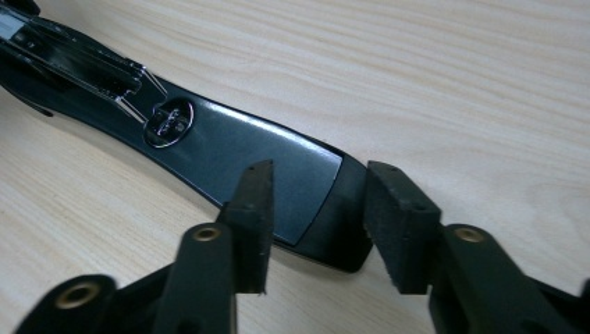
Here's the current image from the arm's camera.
lens-to-pixel <525, 194> distance: 12.7 cm
closer one (pixel <370, 28>, pixel <189, 149>): pixel <189, 149>
pixel <394, 203> depth: 7.6 cm
pixel <451, 118> z distance from camera: 14.5 cm
pixel <109, 259> depth: 14.0 cm
